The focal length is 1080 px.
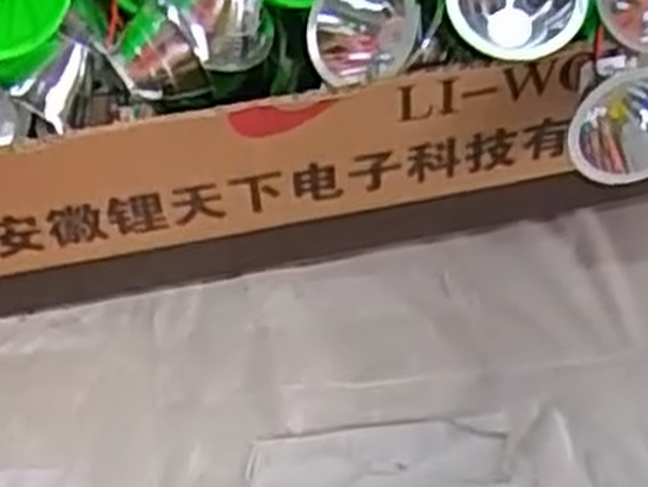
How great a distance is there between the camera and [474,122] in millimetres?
372

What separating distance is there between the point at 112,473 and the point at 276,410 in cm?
5.5

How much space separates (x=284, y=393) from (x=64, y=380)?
78mm

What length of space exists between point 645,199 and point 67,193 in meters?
0.223

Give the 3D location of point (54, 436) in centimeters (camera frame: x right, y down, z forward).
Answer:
(-8.7, 6.2, 35.3)

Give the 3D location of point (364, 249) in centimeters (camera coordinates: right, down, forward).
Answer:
(1.5, 0.2, 41.0)

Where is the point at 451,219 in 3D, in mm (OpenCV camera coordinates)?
(48, -9, 407)

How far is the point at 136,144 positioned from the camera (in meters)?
0.349

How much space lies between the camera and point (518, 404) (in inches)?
13.71

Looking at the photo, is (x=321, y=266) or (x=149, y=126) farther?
(x=321, y=266)

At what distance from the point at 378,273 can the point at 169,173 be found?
91mm

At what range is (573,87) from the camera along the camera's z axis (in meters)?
0.367

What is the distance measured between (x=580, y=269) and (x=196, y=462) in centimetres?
15.3

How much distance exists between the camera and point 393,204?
39.5cm

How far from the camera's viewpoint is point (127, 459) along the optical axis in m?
0.342

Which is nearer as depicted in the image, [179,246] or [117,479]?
[117,479]

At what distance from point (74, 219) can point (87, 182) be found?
0.058 feet

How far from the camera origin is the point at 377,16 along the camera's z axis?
376mm

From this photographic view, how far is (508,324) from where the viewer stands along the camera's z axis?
0.379 metres

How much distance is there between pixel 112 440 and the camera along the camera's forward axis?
0.349 m

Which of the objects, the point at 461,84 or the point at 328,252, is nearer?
the point at 461,84
